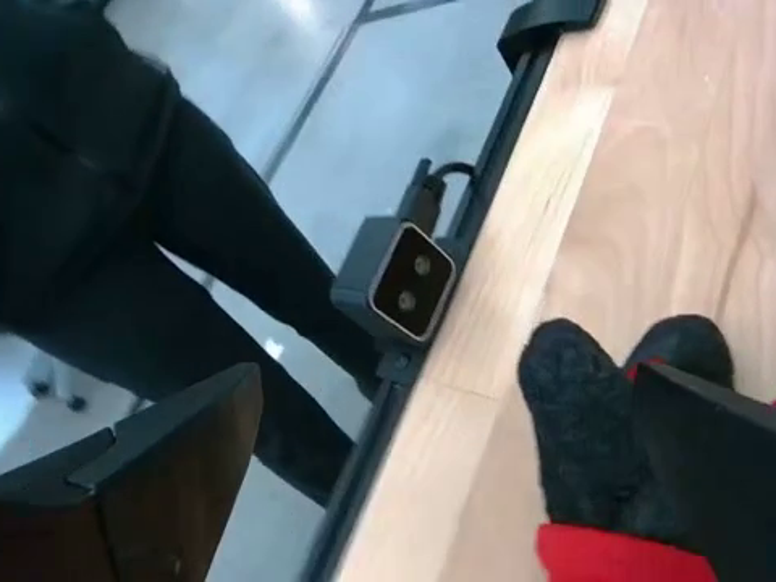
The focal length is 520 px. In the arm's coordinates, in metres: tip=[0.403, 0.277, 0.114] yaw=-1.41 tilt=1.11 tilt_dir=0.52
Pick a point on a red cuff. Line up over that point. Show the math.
Red cuff: at (587, 555)
Going straight down, the gripper lands at: (547, 460)
Gap right in the picture ~ 0.006 m
Gap up in the picture ~ -0.025 m
Picture right, in the arm's axes = (cos(yaw), sin(yaw)) = (cos(-1.41), sin(-1.41)) = (0.160, -0.987)
Picture up, in the arm's axes = (-sin(yaw), cos(yaw)) = (0.987, 0.160)
Move = gap right * picture right + gap up * picture up = 0.006 * (0.160, -0.987) + (-0.025) * (0.987, 0.160) = (-0.024, -0.010) m
New position = tip + move = (0.403, 0.277) + (-0.024, -0.010) = (0.379, 0.267) m
Distance to move = sqrt((-0.024)**2 + (-0.010)**2) = 0.026 m
Lined up to begin with (within 0.02 m)? 0.026 >= 0.02, so no
